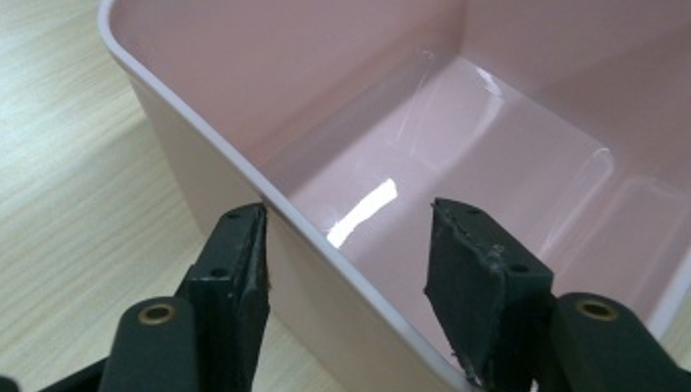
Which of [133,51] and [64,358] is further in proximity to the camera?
[64,358]

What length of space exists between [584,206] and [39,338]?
0.920 feet

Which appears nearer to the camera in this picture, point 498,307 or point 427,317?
point 498,307

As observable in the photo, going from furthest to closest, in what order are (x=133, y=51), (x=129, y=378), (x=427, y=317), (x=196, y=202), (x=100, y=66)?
(x=100, y=66) → (x=427, y=317) → (x=196, y=202) → (x=133, y=51) → (x=129, y=378)

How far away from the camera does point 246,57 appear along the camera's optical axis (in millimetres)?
187

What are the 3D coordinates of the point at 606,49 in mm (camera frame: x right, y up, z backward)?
(134, 75, -237)

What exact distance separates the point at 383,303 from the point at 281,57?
0.152 metres

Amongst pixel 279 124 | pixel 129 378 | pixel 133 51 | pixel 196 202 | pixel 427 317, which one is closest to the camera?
pixel 129 378

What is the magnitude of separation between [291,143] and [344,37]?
63 mm

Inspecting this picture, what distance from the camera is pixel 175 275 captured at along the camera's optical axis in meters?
0.211

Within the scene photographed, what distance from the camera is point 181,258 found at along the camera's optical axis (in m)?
0.216

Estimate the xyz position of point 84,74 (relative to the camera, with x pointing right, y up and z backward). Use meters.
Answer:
(-0.170, 0.080, -0.275)

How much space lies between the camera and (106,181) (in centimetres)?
23.5

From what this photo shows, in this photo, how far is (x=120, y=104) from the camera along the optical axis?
264 mm

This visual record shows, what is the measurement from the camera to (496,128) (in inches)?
10.50

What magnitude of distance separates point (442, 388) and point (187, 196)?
13.9cm

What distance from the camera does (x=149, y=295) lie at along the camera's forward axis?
205 mm

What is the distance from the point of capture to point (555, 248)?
23.2cm

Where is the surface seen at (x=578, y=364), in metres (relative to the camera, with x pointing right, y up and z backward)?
(0.030, -0.022, -0.059)

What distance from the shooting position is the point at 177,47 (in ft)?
0.514

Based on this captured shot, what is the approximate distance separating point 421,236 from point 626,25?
14.1 cm

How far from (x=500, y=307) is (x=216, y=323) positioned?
45 millimetres

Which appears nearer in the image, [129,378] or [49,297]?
[129,378]
